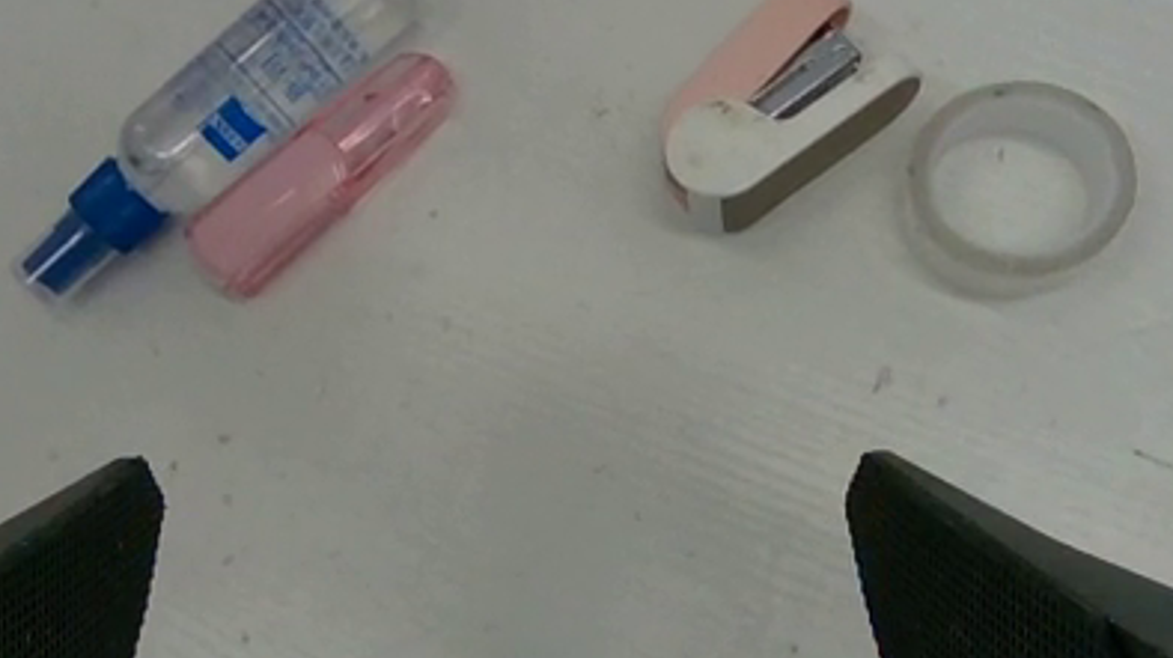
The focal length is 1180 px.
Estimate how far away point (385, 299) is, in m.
0.315
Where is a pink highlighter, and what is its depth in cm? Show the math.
Position in the image: (361, 138)
Edges: (207, 272), (443, 62)
Size in the image = sqrt((443 - 207)^2 + (272 - 62)^2) = 316 px
Physical size ≈ 8.5 cm
Distance from the camera = focal length * physical size / size in the image = 1180 * 8.5 / 316 = 31.7 cm
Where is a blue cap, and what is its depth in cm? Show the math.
Position in the image: (111, 215)
Edges: (39, 287), (136, 190)
Size in the image = sqrt((136 - 39)^2 + (287 - 190)^2) = 137 px
Physical size ≈ 3.8 cm
Distance from the camera = focal length * physical size / size in the image = 1180 * 3.8 / 137 = 32.7 cm
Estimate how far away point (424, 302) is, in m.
0.313
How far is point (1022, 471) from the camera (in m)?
0.274
